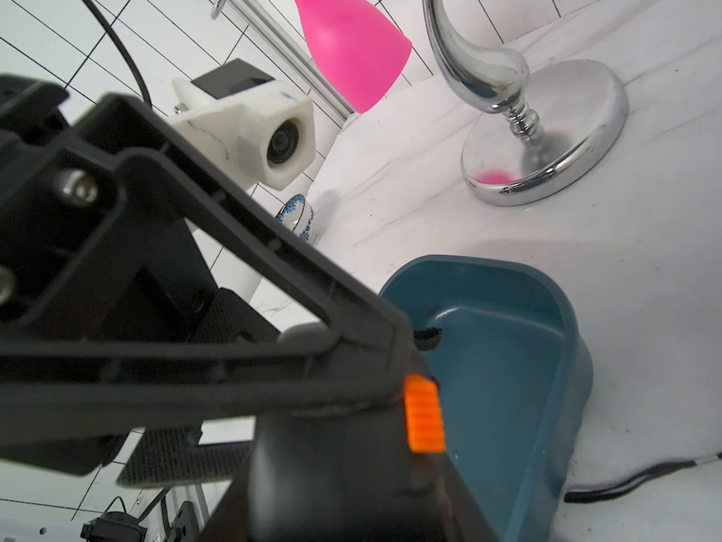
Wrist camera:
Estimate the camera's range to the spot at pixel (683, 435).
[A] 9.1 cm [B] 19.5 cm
[B]
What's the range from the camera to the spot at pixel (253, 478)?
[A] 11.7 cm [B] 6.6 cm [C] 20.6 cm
[B]
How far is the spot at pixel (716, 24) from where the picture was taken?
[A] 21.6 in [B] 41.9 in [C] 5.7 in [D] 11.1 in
[D]
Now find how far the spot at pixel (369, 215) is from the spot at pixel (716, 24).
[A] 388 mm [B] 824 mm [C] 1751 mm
[A]
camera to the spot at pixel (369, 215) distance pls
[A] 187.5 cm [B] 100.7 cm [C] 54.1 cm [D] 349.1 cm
[C]
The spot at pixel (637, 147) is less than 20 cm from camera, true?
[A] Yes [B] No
[B]
